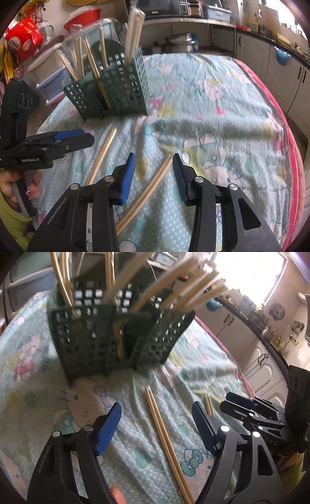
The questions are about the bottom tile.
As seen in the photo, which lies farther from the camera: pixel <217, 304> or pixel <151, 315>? pixel <217, 304>
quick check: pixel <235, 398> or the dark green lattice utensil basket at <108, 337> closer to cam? the dark green lattice utensil basket at <108, 337>
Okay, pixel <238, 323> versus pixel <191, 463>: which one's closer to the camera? pixel <191, 463>
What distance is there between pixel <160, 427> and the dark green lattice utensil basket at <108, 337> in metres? 0.121 m
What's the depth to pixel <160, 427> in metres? 0.135 m
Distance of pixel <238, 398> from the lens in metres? 0.152 m
